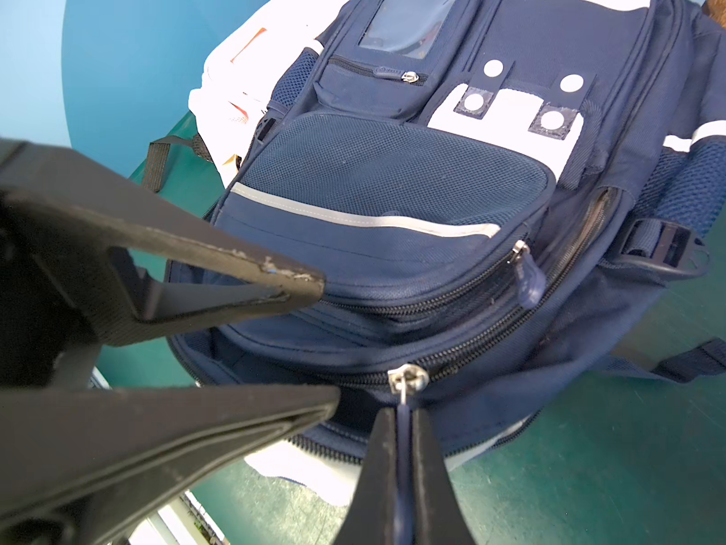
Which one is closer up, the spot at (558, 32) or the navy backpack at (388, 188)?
The navy backpack at (388, 188)
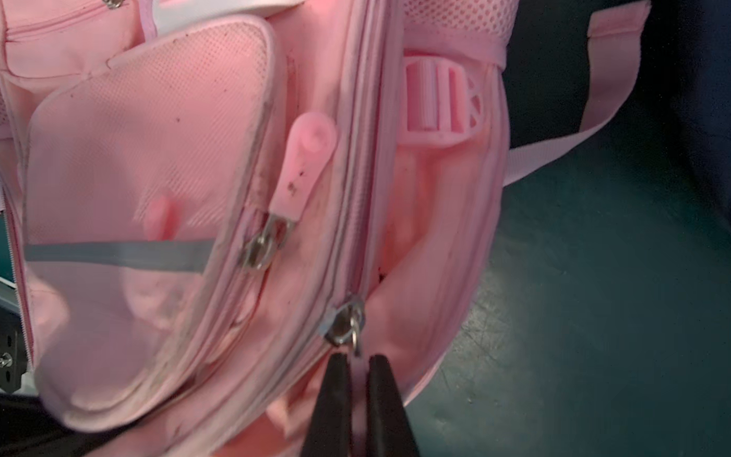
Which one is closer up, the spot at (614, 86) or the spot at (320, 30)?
The spot at (320, 30)
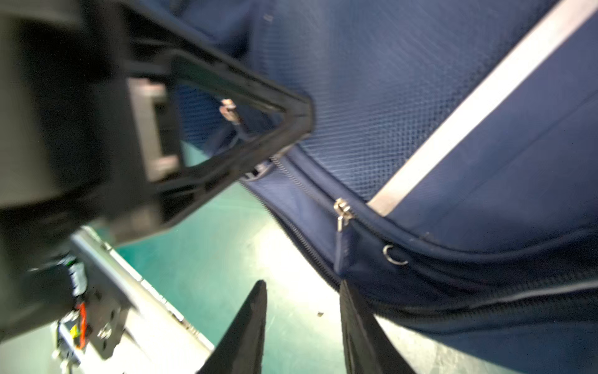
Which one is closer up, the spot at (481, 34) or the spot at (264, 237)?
The spot at (481, 34)
